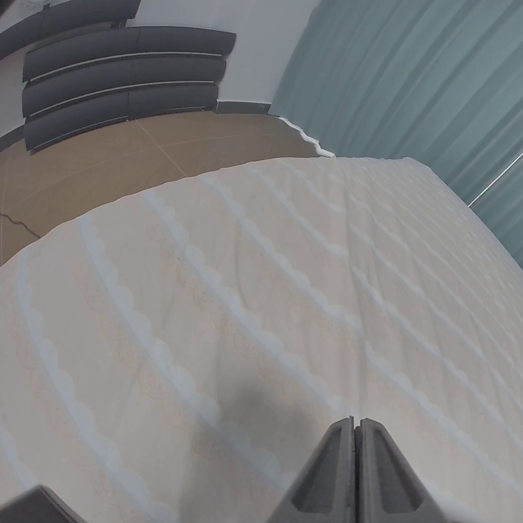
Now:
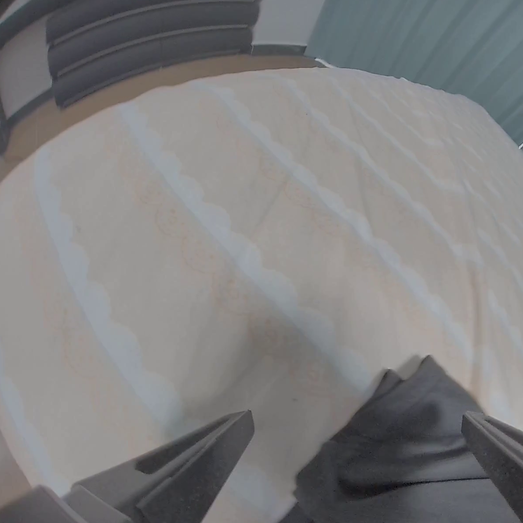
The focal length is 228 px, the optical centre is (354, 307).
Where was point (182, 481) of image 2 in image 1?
on the gripper
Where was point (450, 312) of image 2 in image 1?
hidden
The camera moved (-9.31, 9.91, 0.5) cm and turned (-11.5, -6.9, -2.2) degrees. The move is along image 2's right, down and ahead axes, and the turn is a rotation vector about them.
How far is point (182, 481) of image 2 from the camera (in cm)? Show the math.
Same point in image 1: it moves with the camera, so can't triangulate
Depth ~ 4.3 cm
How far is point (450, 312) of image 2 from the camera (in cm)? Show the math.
Same point in image 1: hidden, so can't triangulate
Depth ~ 16.8 cm
